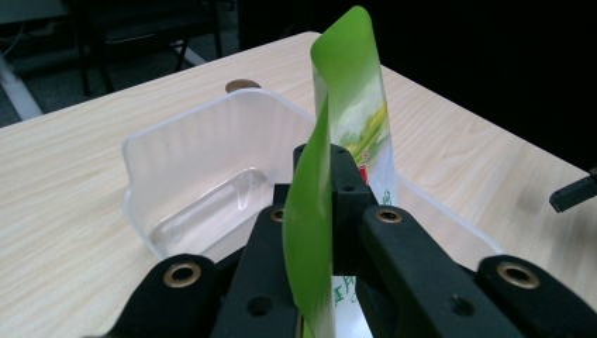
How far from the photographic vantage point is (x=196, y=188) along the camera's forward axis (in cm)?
28.1

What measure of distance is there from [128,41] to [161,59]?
0.706 meters

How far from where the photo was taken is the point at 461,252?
203 millimetres

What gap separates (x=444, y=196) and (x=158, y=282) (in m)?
0.340

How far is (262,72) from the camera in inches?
18.31

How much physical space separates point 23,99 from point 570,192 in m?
1.649

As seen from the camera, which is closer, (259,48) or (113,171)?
(113,171)

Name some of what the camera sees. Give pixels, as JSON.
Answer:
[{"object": "clear plastic box", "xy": [190, 161]}]

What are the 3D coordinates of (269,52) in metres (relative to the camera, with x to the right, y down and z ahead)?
(-0.048, -0.194, 0.509)

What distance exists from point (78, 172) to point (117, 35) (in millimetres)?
826

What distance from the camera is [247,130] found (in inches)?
11.34

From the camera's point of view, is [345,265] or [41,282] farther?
[41,282]

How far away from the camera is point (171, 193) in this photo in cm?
26.0

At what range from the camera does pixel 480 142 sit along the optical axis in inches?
16.64

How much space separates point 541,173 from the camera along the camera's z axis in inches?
15.59

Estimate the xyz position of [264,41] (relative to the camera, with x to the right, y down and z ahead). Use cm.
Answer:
(-15.9, -58.5, 139.7)

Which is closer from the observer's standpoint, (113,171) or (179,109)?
(113,171)

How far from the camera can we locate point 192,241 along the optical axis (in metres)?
0.258
